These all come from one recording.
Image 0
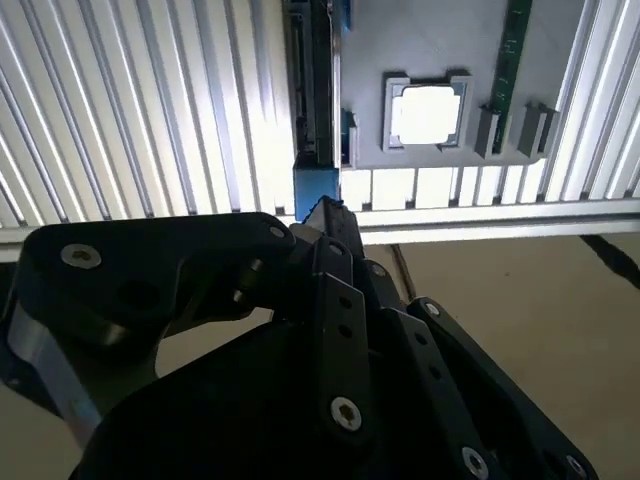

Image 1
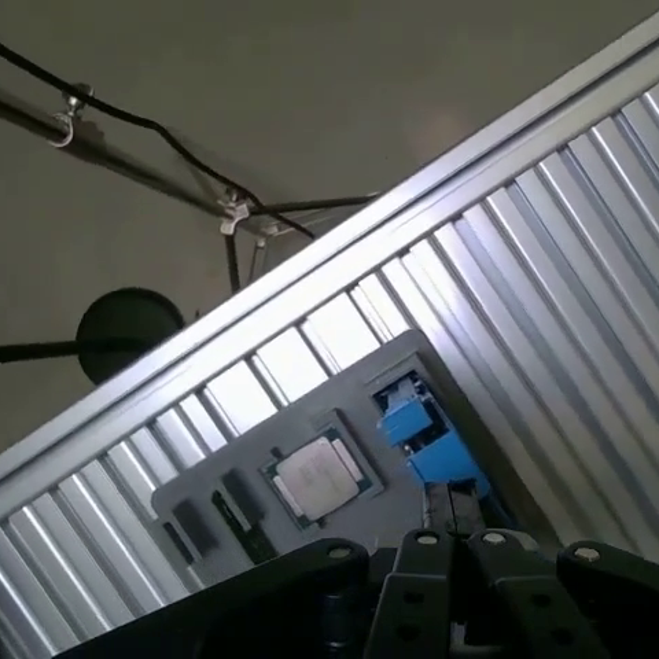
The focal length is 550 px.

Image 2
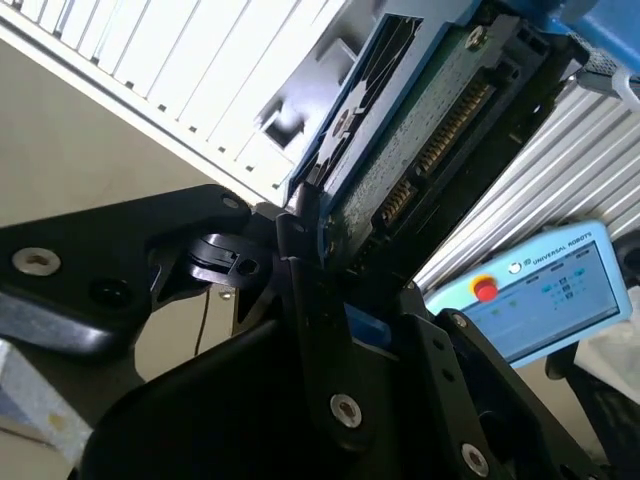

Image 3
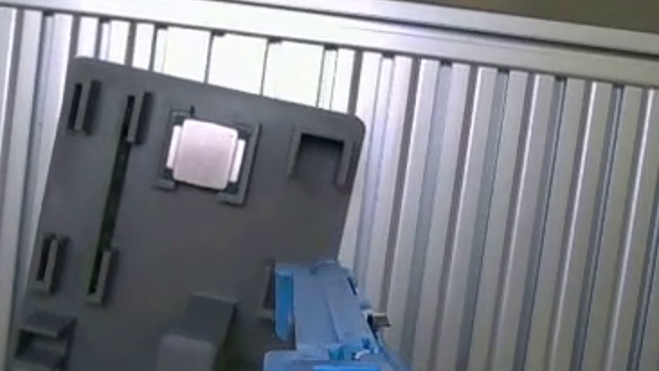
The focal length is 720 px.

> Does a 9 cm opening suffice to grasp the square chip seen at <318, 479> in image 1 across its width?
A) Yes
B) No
A) Yes
